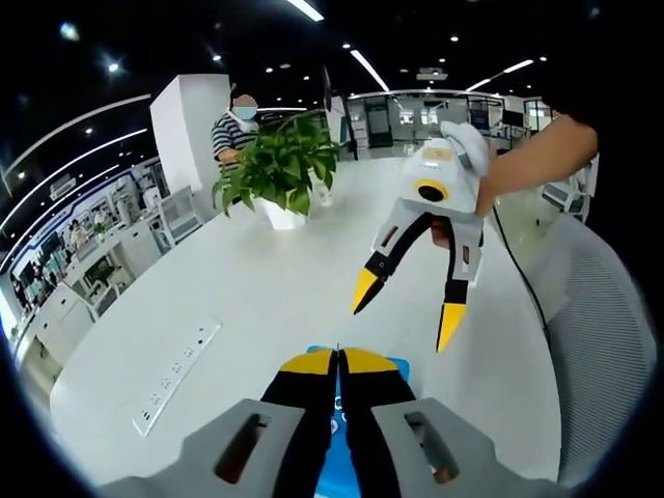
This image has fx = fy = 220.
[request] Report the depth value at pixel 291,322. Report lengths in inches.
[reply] 13.9 inches.
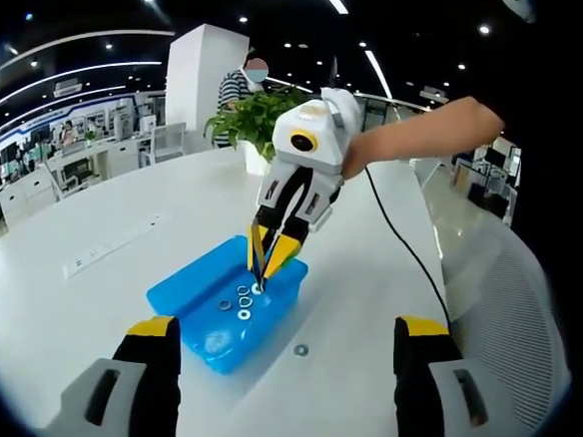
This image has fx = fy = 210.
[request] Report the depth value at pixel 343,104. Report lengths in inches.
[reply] 6.9 inches.
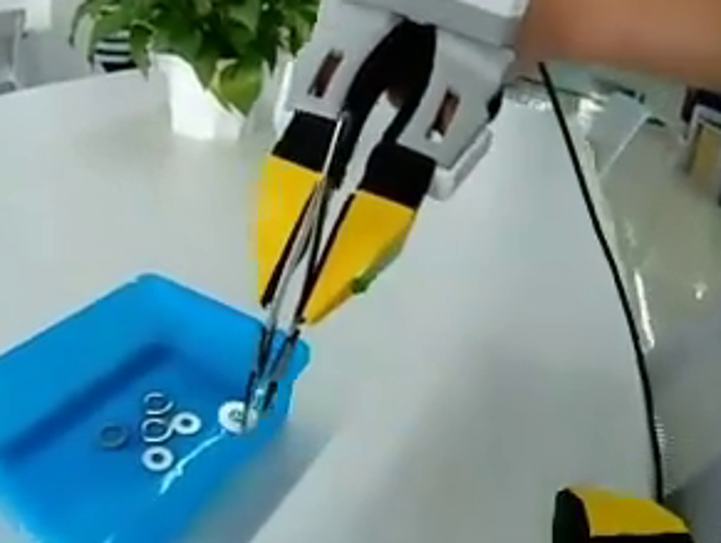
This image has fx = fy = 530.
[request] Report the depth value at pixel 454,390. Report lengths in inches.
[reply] 13.7 inches.
